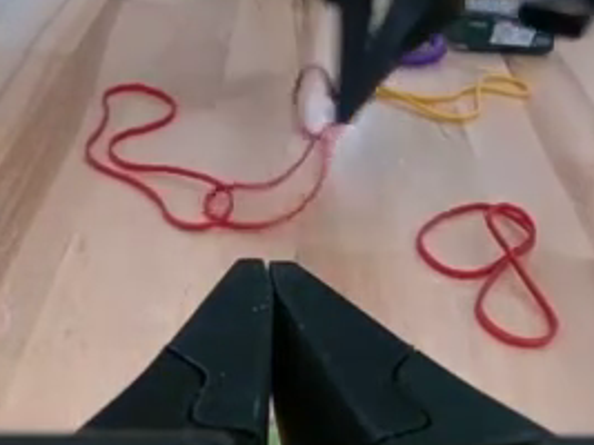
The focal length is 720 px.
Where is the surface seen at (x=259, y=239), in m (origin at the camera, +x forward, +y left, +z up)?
(0.305, 0.017, -0.007)

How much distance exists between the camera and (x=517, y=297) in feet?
1.00

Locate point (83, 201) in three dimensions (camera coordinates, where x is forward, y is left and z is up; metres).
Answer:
(0.306, 0.093, 0.009)

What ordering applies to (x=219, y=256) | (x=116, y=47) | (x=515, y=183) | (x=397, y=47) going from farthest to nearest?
(x=116, y=47)
(x=515, y=183)
(x=397, y=47)
(x=219, y=256)

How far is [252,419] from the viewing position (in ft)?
0.21

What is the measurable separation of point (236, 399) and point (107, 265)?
0.725 feet

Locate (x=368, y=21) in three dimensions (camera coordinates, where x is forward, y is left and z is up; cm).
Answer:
(31.6, -3.0, 8.8)

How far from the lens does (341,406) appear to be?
0.227 ft

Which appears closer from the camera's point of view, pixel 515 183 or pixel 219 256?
pixel 219 256

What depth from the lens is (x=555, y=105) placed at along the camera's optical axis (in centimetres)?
45.7

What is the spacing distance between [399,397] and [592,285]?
0.28 m

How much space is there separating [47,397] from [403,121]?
259mm

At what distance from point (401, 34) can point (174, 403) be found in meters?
0.27

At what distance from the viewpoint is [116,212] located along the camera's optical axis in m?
0.30

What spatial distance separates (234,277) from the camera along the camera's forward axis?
0.327 feet

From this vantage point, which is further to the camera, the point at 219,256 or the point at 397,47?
the point at 397,47

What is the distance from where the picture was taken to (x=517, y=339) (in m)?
0.28

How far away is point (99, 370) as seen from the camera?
0.776 feet

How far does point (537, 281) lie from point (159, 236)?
0.517 ft

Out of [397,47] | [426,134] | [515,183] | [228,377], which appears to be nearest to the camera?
[228,377]

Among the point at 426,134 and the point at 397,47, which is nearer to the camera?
the point at 397,47

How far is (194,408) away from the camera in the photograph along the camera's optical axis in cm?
6.4
